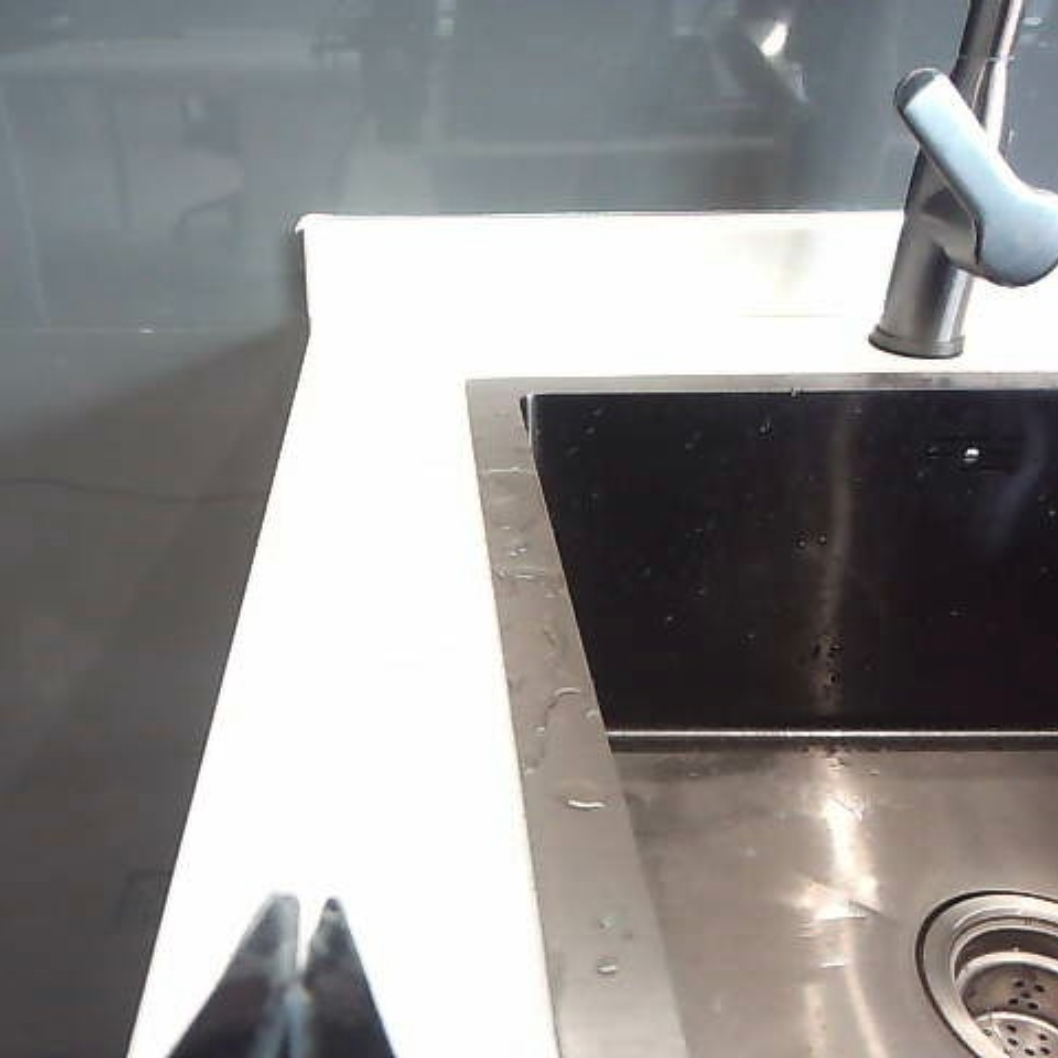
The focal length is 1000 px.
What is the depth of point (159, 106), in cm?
56.2
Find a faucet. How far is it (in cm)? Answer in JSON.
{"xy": [975, 221], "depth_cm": 44.8}
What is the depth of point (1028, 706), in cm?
55.5
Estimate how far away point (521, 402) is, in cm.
47.9
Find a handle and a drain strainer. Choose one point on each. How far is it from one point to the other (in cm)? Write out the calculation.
Handle: at (1019, 236), depth ≈ 43.9 cm
Drain strainer: at (1006, 957), depth ≈ 44.6 cm
Gap across the image ≈ 31.9 cm
Depth gap = 44.6 − 43.9 = 0.7 cm
Distance = √(gap across the image² + depth gap²) = √(31.9² + 0.7²) = 31.9 cm
